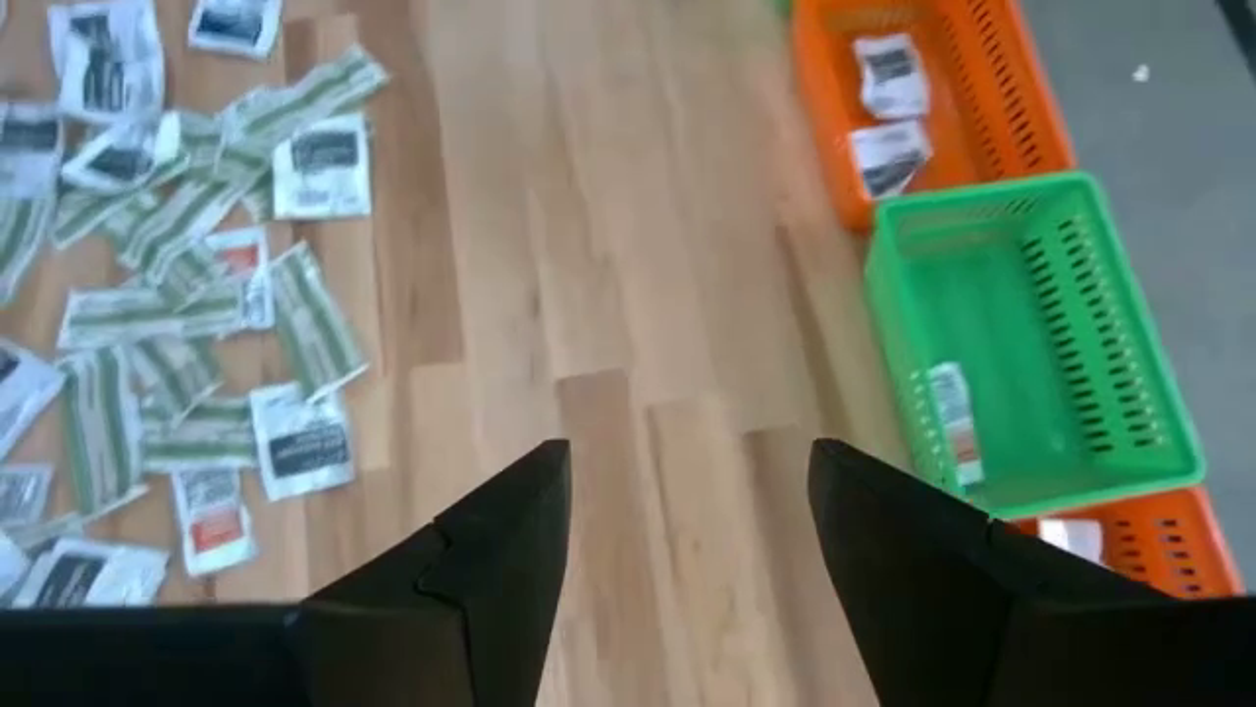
In this photo, the way the packet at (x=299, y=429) must go, left or right, to reach the orange basket at (x=995, y=130) is right.
In the frame, the green basket at (x=1005, y=295) relative to the packet is on the right.
For the orange basket at (x=995, y=130) versus the green basket at (x=1005, y=295) in the camera frame, the vertical direction is up.
